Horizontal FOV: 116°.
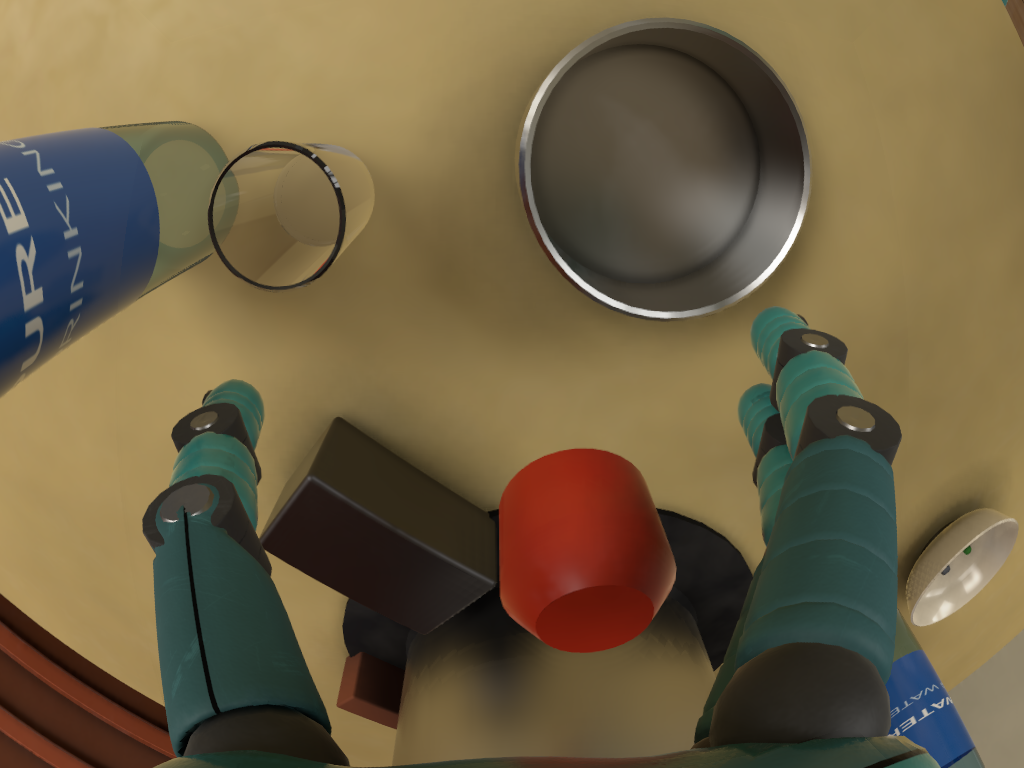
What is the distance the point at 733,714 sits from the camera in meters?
0.04

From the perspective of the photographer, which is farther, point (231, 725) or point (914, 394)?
point (914, 394)

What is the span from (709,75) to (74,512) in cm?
46.3

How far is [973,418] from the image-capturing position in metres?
0.25

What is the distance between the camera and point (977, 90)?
15.0 centimetres

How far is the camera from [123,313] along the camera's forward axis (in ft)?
0.66

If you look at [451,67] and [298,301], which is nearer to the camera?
[451,67]

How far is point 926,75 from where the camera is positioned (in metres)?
0.15

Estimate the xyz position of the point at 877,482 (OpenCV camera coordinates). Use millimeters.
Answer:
(50, 14, 56)

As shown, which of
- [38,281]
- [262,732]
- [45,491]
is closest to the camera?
[262,732]

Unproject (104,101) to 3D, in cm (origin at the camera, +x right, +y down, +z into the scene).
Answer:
(-18.5, -12.8, 15.0)

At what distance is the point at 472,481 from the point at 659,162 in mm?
171

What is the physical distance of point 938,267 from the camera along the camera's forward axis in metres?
0.20

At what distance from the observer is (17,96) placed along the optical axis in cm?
13.8

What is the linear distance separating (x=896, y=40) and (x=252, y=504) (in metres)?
0.30

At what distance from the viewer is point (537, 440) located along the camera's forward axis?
23.9 cm

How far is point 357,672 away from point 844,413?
1.127 ft

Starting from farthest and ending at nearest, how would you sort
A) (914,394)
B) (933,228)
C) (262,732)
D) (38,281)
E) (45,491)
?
(45,491) > (914,394) > (933,228) > (38,281) > (262,732)

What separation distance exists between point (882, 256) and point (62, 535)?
578 mm

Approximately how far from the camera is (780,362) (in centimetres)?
10.1

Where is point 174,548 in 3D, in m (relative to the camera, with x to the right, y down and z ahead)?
(-0.054, 0.026, 0.065)

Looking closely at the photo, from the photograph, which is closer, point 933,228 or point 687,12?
point 687,12

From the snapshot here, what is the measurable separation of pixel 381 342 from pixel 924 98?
0.29m
